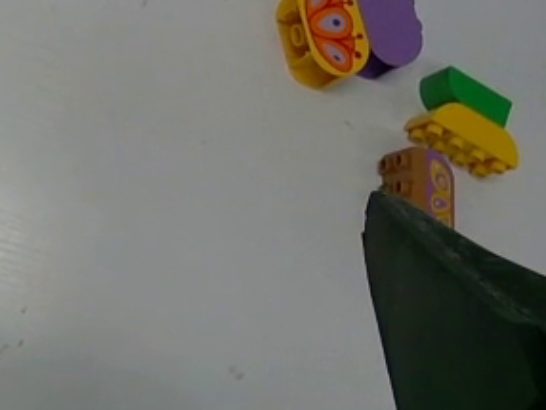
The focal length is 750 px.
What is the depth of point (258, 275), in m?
0.417
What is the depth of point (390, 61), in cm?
43.6
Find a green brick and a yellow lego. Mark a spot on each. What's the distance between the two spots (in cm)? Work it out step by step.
Green brick: at (443, 86), depth ≈ 45.1 cm
Yellow lego: at (482, 147), depth ≈ 44.3 cm
Gap across the image ≈ 4.2 cm
Depth gap = 45.1 - 44.3 = 0.8 cm
Distance = sqrt(gap across the image^2 + depth gap^2) = sqrt(4.2^2 + 0.8^2) = 4.3 cm
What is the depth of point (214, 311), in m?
0.405
